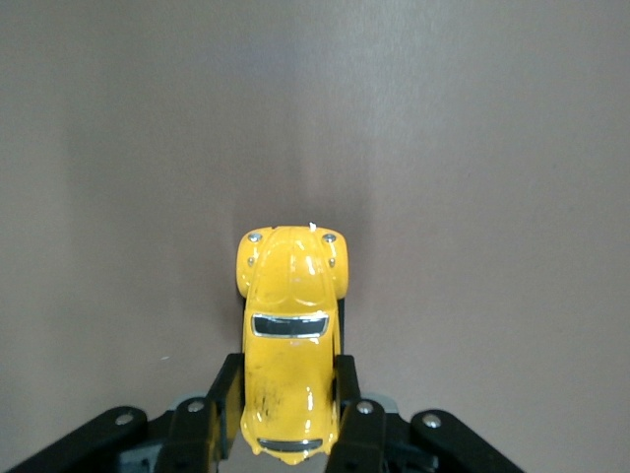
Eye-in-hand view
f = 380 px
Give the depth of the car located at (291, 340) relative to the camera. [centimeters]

I'd estimate 15cm.

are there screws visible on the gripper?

yes, several silver ones

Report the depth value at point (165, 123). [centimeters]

The depth is 18cm.

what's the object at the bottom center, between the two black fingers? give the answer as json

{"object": "yellow toy car"}

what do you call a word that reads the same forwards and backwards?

a word like that is called a palindrome.

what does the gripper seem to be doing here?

gripping a toy car

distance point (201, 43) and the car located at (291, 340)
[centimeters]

Roughly 14cm.

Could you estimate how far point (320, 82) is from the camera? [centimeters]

Estimated at 18cm.

